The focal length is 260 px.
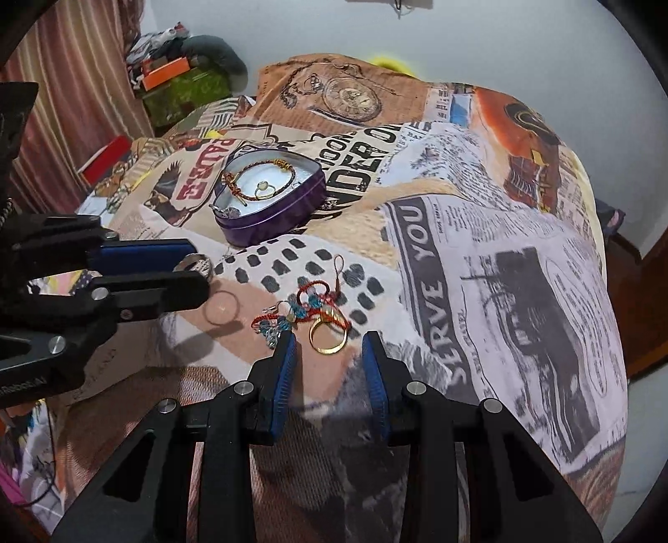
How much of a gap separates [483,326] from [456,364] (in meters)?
0.039

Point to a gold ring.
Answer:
(328, 336)

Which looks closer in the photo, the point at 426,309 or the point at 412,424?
the point at 412,424

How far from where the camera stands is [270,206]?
0.190 meters

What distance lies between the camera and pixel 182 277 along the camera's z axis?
95 mm

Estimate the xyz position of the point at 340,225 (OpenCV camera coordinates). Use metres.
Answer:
(0.010, -0.033, 0.165)

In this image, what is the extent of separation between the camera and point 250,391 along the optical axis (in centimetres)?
7.6

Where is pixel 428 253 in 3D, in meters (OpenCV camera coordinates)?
(0.066, -0.014, 0.155)

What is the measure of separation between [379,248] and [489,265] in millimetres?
89

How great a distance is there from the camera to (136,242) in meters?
0.102

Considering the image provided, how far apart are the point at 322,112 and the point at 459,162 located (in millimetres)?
305

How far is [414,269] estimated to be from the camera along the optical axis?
148 mm

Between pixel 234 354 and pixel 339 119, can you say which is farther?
pixel 339 119

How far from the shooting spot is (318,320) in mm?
133

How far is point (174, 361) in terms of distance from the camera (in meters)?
0.112

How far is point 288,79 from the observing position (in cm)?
43.4

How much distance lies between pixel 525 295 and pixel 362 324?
0.426ft

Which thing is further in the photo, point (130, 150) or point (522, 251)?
point (130, 150)

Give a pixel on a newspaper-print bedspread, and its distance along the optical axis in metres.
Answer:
(480,251), 0.168 metres
